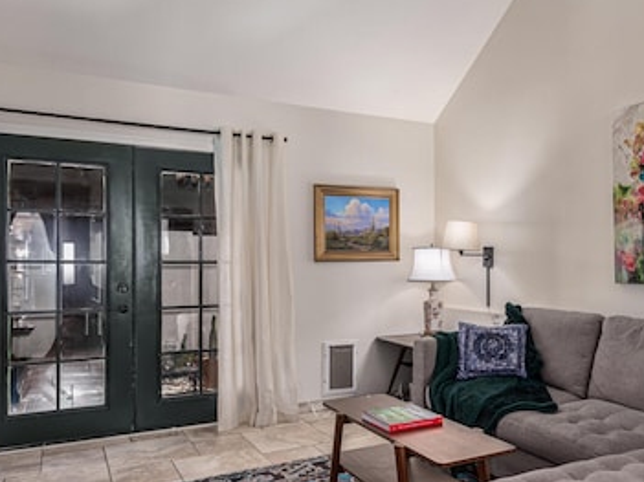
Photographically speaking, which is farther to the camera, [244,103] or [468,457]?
[244,103]

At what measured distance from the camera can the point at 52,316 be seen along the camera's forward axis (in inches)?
161

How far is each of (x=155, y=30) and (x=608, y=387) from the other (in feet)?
11.0

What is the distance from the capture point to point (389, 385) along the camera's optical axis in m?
4.96

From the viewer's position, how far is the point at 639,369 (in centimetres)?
293

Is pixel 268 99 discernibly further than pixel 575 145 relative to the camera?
Yes

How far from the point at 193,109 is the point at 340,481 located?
105 inches

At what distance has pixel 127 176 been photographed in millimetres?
4244

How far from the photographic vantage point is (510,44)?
4.27 m

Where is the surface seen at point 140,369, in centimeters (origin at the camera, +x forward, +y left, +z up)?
(428, 120, -87)

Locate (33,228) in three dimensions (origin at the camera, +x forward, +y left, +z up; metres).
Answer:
(4.05, 1.76, 0.07)

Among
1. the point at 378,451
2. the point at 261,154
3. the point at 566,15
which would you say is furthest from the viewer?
the point at 261,154

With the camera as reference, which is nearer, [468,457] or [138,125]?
[468,457]

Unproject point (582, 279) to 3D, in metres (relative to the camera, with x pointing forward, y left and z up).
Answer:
(3.69, -1.63, -0.24)

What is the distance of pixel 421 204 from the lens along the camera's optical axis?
16.9ft

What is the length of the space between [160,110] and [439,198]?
2268 mm

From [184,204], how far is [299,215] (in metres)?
0.84

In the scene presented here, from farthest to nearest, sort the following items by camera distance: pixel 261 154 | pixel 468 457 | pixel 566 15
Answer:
pixel 261 154 > pixel 566 15 > pixel 468 457

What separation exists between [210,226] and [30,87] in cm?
137

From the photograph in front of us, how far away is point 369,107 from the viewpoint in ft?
16.0

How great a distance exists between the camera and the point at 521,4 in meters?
4.16

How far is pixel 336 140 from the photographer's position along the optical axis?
485 cm

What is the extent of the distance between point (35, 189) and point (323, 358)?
2270mm
